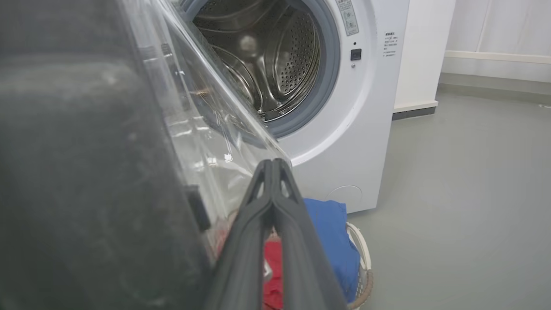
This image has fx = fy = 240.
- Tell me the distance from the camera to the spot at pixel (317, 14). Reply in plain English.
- Somewhere near 438 mm.
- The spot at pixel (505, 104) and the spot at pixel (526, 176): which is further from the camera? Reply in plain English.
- The farther one is the spot at pixel (505, 104).
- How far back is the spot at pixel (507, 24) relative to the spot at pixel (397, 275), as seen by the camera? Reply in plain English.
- 780 mm, approximately.
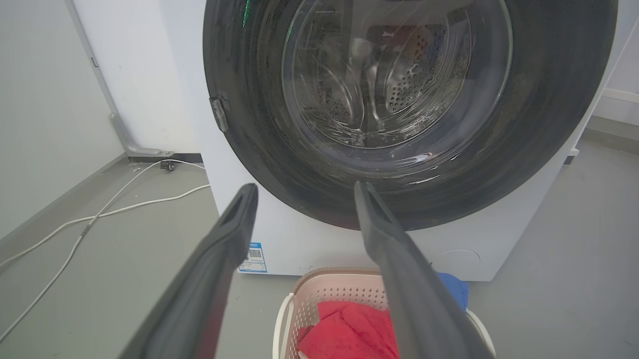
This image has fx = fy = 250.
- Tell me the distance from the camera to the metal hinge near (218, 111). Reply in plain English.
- Somewhere near 331 mm.
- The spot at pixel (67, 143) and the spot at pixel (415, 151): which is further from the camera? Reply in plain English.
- The farther one is the spot at pixel (67, 143).
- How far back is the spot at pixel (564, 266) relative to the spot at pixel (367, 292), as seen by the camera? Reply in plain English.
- 136 mm, approximately.
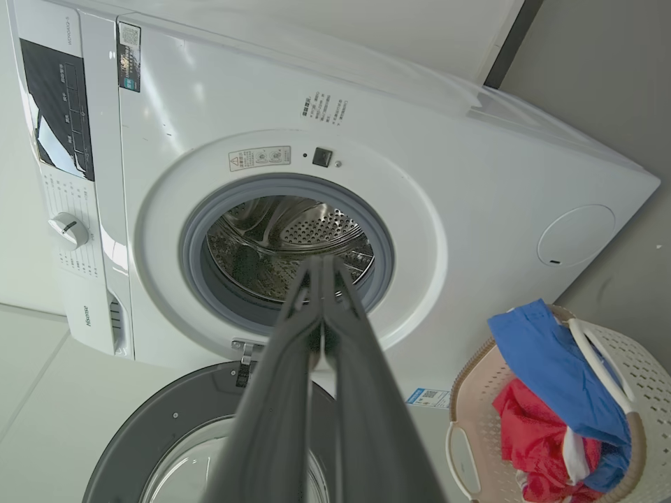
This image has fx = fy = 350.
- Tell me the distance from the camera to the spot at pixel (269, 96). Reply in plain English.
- Somewhere near 378 mm.
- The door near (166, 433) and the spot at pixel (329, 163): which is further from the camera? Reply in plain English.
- The farther one is the door near (166, 433).
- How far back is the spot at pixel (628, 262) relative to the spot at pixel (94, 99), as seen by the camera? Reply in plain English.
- 158 mm, approximately.
